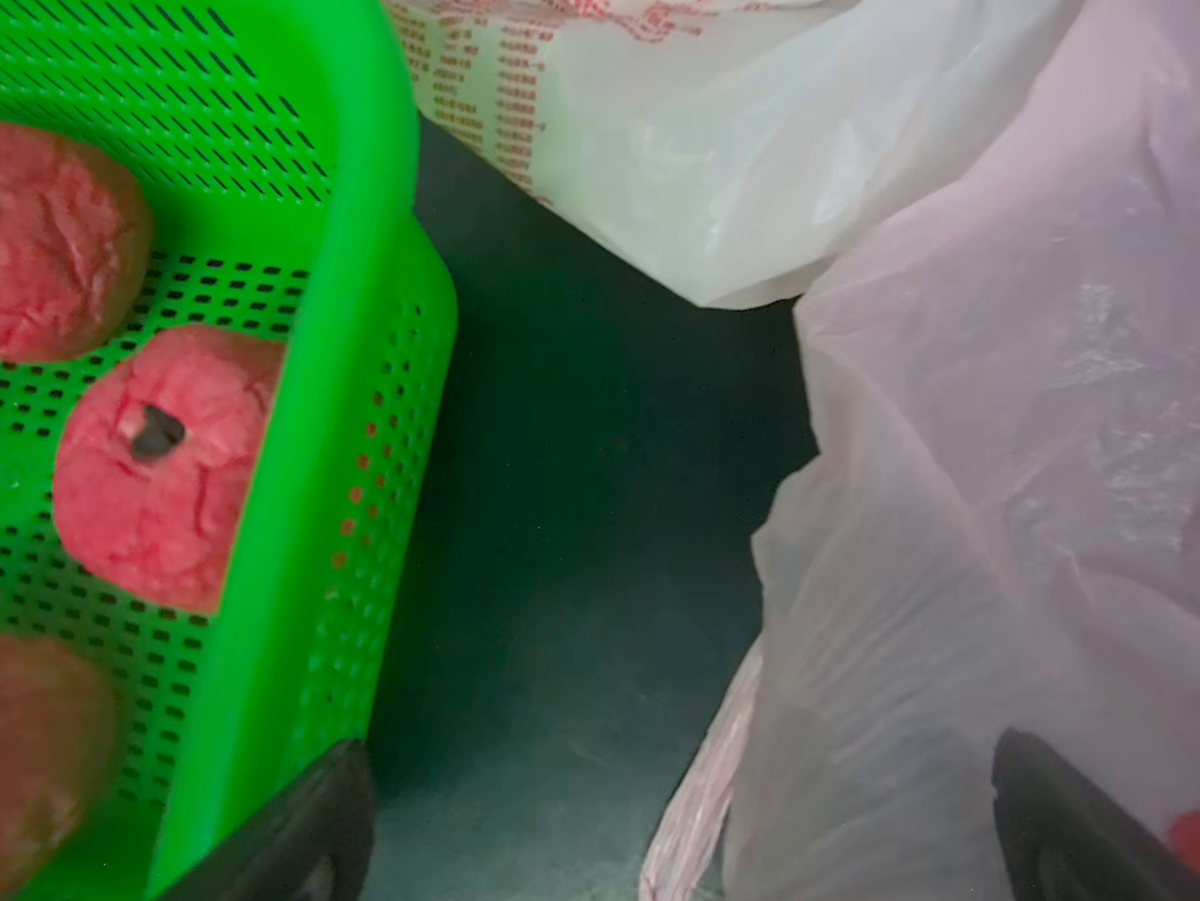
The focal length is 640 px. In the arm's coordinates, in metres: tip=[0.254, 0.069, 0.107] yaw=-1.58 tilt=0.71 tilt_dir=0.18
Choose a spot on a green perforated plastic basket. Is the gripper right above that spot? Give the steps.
Green perforated plastic basket: at (162, 23)
Going straight down, the gripper lands at: (712, 685)
Error right in the picture ≈ -0.129 m
Error up in the picture ≈ 0.155 m
Picture right, in the arm's axes = (cos(yaw), sin(yaw)) = (cos(-1.58), sin(-1.58)) = (-0.009, -1.000)
Picture up, in the arm's axes = (-sin(yaw), cos(yaw)) = (1.000, -0.009)
Move = error right × picture right + error up × picture up = -0.129 × (-0.009, -1.000) + 0.155 × (1.000, -0.009) = (0.156, 0.128) m
Target = tip + move = (0.254, 0.069) + (0.156, 0.128) = (0.410, 0.197) m
Distance to move = √(0.156² + 0.128²) = 0.202 m
Lined up (within 0.02 m)? 0.202 ≥ 0.02, so no
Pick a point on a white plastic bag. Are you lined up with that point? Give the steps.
White plastic bag: at (729, 59)
Going straight down, the gripper lands at: (712, 685)
Error right in the picture ≈ 0.012 m
Error up in the picture ≈ 0.149 m
Picture right, in the arm's axes = (cos(yaw), sin(yaw)) = (cos(-1.58), sin(-1.58)) = (-0.009, -1.000)
Picture up, in the arm's axes = (-sin(yaw), cos(yaw)) = (1.000, -0.009)
Move = error right × picture right + error up × picture up = 0.012 × (-0.009, -1.000) + 0.149 × (1.000, -0.009) = (0.149, -0.013) m
Target = tip + move = (0.254, 0.069) + (0.149, -0.013) = (0.403, 0.056) m
Distance to move = √(0.149² + (-0.013)²) = 0.150 m
Lined up (within 0.02 m)? 0.150 ≥ 0.02, so no
